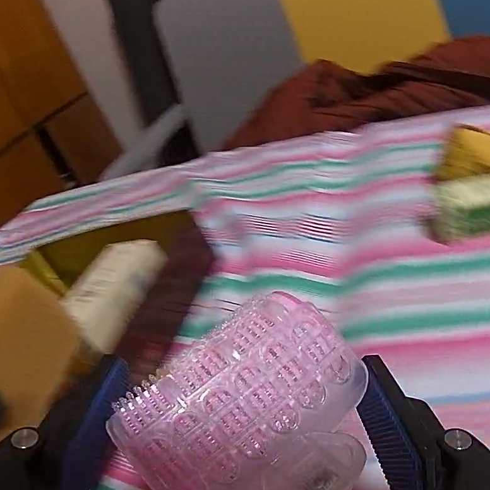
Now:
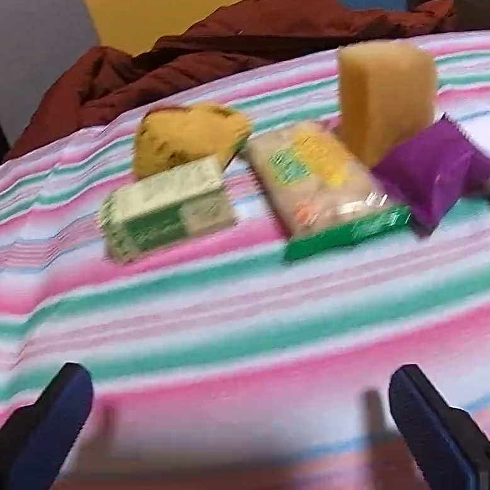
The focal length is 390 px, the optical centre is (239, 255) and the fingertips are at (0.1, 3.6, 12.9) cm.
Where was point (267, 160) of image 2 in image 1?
out of view
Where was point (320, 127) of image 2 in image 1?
out of view
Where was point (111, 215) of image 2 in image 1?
[447, 203]
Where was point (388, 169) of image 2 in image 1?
out of view
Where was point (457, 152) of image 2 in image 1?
out of view
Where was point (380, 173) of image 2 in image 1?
out of view
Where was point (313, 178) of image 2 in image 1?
out of view
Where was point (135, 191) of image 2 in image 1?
[462, 188]
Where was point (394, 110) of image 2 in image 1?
out of view
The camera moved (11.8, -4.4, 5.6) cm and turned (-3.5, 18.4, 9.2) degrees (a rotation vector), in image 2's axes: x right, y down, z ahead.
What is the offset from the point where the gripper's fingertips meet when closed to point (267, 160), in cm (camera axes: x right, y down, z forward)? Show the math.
Match in image 1: out of view, so can't triangulate
Depth by eye ≈ 21.5 cm
Right of the camera ≈ 1.6 cm
Down from the camera ≈ -5.4 cm
From the fingertips = (right, down, depth) - fingertips = (1.6, -5.4, 21.5) - (0.1, 3.6, 12.9) = (1.5, -9.0, 8.6) cm
Between the fingers? no
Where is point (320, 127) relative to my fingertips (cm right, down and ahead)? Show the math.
Match in image 1: out of view, so can't triangulate
Depth by eye ≈ 22.3 cm
Right of the camera ≈ 4.9 cm
Down from the camera ≈ -7.7 cm
From the fingertips = (right, down, depth) - fingertips = (4.9, -7.7, 22.3) - (0.1, 3.6, 12.9) = (4.8, -11.3, 9.4) cm
Between the fingers? no
